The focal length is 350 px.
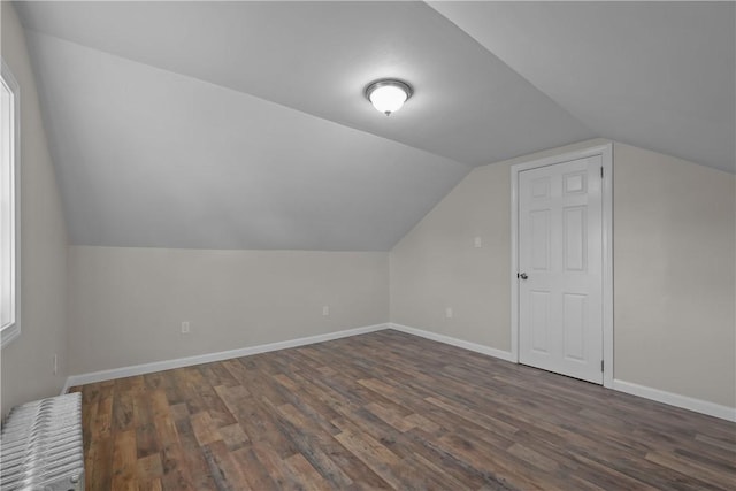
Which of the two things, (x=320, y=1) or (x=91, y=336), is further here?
(x=91, y=336)

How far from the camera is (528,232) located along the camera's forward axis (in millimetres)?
3619

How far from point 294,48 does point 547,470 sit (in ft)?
8.66

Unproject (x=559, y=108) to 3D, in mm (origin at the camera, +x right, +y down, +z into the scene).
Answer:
(1405, -1004, 2537)

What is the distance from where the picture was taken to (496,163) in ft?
12.9

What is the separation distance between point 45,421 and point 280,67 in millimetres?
2117

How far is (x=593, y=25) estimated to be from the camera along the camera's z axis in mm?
1278

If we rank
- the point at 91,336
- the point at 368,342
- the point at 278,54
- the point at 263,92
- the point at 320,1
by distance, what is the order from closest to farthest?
the point at 320,1 < the point at 278,54 < the point at 263,92 < the point at 91,336 < the point at 368,342

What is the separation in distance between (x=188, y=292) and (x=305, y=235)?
1.42 m

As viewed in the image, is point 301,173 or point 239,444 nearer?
point 239,444

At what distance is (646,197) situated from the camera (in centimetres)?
285

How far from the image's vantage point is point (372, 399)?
2.75 meters

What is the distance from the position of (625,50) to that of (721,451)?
238 cm

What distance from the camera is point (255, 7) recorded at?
5.09 ft

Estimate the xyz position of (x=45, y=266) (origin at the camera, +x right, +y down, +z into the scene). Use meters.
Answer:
(-2.07, 0.13, 2.22)

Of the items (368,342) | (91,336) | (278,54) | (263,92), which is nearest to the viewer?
(278,54)

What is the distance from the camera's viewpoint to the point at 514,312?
12.2ft

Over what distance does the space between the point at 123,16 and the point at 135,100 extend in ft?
2.38

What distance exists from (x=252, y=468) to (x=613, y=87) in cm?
274

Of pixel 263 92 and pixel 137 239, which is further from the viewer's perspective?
pixel 137 239

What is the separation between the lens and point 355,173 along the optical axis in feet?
11.8

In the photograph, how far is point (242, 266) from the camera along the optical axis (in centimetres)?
398

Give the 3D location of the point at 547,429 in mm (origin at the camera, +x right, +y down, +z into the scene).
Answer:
(1192, 1219, 2291)
